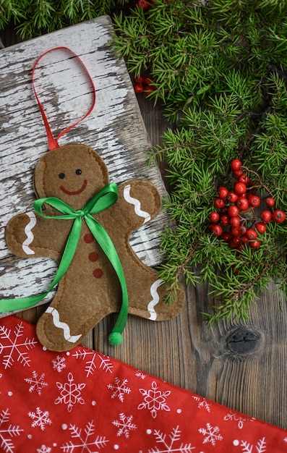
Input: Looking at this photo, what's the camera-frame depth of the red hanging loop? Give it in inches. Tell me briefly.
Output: Depth: 19 in.
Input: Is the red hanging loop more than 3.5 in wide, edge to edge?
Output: Nope.
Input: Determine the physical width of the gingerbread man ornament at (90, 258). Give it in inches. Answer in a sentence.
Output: It measures about 4 in.
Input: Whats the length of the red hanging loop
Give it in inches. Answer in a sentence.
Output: My estimate is 3 in.
